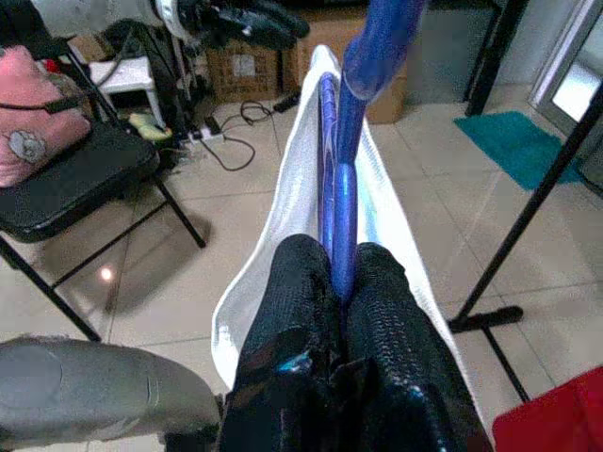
Q1. Say the depth of the spot at pixel (564, 370).
A1. 93.6 cm.

Q2. Say the depth of the spot at pixel (115, 257).
A2. 124.1 cm.

Q3. Say the depth of the spot at pixel (51, 182).
A3. 92.8 cm.

